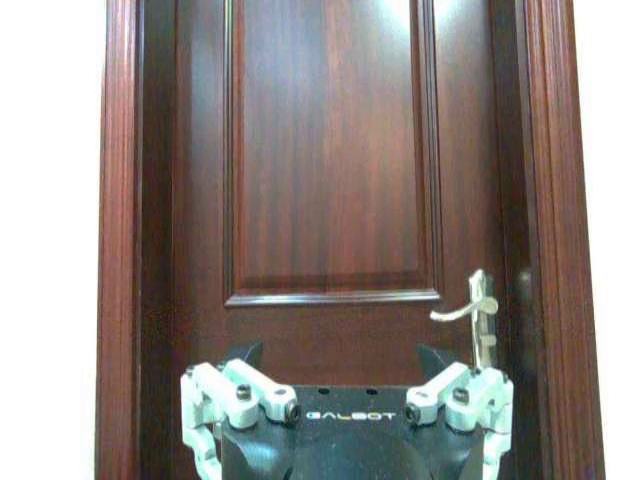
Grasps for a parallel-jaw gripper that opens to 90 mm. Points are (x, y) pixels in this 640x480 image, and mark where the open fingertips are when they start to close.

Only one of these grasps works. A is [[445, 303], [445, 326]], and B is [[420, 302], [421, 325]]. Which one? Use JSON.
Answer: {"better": "A", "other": "slips"}

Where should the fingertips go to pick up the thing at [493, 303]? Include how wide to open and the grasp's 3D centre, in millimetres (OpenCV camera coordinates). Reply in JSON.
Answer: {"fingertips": [[458, 298], [461, 322]], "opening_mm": 33, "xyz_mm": [253, 95, 614]}

